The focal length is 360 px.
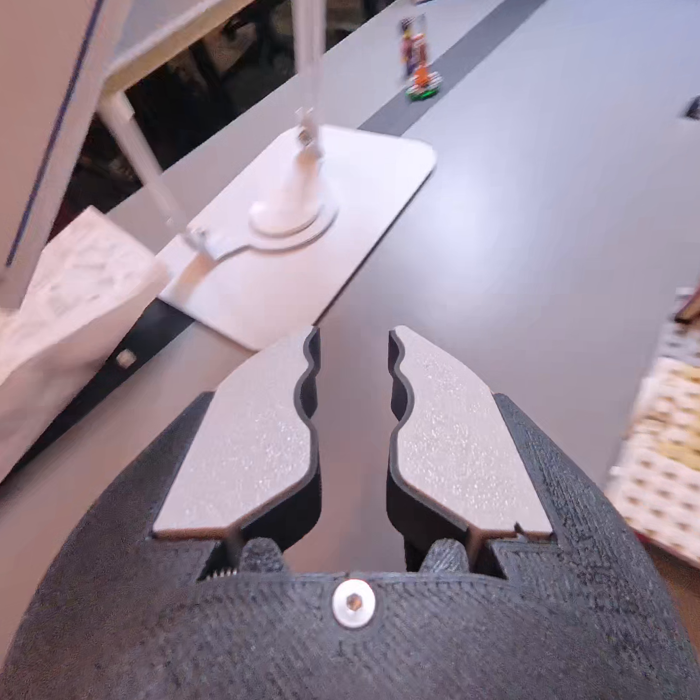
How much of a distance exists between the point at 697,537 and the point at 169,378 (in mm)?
279

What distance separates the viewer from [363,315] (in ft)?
0.78

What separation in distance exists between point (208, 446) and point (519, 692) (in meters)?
0.07

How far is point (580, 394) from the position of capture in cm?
18.3

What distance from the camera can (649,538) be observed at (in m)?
0.13

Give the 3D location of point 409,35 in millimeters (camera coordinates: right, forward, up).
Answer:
(56, 352, 301)

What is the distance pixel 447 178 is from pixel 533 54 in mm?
184

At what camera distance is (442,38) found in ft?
1.30

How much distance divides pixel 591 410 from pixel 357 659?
0.18 meters

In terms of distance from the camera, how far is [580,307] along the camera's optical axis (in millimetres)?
207

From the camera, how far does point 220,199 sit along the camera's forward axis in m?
0.33

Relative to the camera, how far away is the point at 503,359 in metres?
0.20

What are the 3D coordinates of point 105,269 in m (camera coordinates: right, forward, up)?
(-0.173, 0.259, 0.057)

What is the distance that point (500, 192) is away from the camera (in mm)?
266

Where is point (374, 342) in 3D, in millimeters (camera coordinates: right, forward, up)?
(15, 226, 5)

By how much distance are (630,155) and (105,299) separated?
369 mm

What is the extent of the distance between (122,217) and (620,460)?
0.43m

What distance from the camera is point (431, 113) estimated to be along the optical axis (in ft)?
1.10
